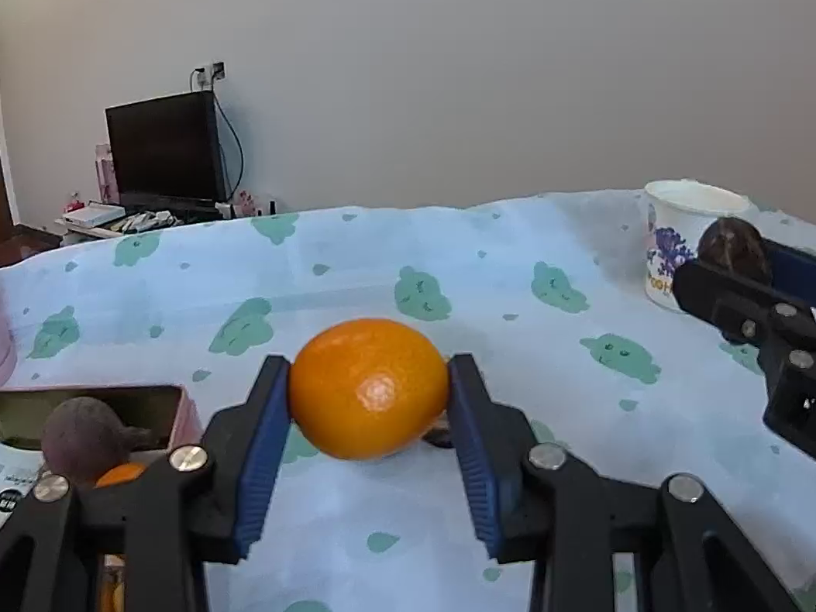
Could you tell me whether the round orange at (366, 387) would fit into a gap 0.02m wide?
No.
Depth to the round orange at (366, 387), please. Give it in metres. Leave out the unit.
0.101
